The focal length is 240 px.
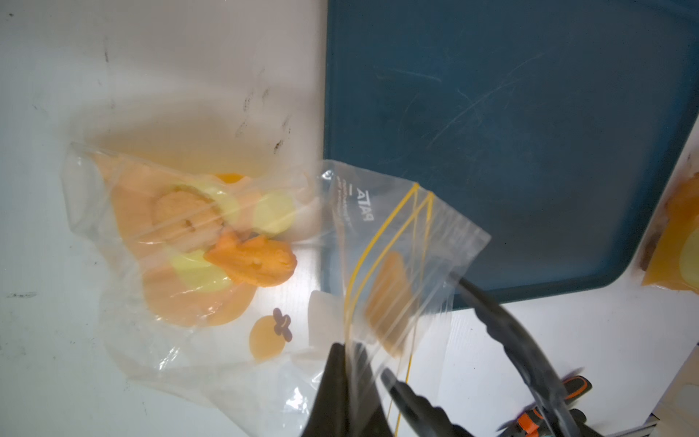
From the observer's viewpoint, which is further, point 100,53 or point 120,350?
point 120,350

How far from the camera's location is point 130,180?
145 mm

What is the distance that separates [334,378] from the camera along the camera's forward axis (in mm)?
74

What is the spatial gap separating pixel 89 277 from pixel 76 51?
124mm

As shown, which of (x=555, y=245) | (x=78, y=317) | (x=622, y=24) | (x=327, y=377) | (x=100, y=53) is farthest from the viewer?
(x=555, y=245)

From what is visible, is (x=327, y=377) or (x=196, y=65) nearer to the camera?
(x=327, y=377)

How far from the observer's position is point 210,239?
159mm

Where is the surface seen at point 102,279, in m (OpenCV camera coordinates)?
(-0.161, 0.038, 0.159)

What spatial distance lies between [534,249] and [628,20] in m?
0.194

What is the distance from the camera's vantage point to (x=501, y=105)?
19.2cm

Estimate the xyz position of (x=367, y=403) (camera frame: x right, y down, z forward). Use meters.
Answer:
(0.005, 0.047, 0.066)

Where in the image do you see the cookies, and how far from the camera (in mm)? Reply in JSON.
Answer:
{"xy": [249, 260], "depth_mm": 162}

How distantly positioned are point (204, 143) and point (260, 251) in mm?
72

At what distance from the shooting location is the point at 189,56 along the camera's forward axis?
137 mm

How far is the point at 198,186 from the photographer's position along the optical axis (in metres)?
0.152

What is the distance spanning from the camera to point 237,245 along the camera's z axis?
6.35 inches

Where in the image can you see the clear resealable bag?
[435, 235]

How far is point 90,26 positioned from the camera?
0.405ft

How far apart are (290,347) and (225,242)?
0.112 m
